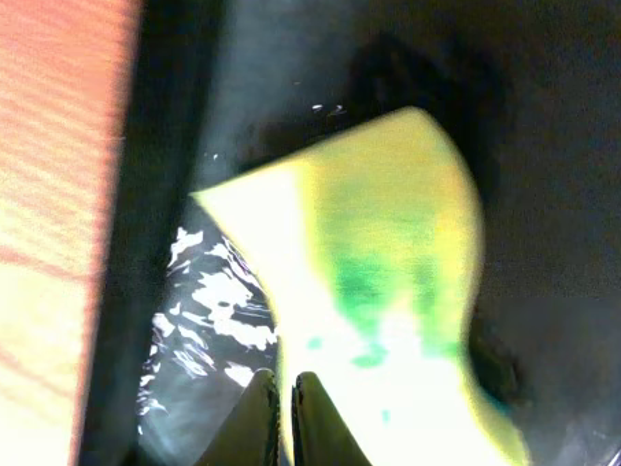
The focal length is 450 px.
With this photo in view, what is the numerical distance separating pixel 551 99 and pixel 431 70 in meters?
0.034

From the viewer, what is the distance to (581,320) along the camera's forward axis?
0.480 feet

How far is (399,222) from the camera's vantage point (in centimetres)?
12.6

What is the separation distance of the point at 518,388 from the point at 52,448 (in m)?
0.215

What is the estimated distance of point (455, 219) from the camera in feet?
0.420

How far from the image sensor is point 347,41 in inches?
5.28

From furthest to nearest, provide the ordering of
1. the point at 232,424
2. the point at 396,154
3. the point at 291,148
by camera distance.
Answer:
the point at 291,148 → the point at 396,154 → the point at 232,424

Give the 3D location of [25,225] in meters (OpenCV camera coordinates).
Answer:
(-0.117, -0.003, 0.175)

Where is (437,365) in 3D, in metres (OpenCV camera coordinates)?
(0.037, 0.039, 0.133)

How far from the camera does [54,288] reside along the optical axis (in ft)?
0.595

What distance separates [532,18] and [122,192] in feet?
0.468

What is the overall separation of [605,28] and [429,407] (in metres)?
0.116

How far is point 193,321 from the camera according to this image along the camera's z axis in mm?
173

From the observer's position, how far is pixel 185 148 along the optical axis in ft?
0.501

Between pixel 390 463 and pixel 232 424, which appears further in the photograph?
pixel 390 463

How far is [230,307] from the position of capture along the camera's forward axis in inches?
6.62

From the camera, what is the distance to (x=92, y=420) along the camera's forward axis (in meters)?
0.200

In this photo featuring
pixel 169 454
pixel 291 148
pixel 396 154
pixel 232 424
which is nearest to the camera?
pixel 232 424

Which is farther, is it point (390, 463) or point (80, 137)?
point (80, 137)

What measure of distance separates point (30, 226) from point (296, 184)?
119 mm

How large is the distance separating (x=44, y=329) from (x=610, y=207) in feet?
0.718

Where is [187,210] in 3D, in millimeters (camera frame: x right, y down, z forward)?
(-45, -8, 160)
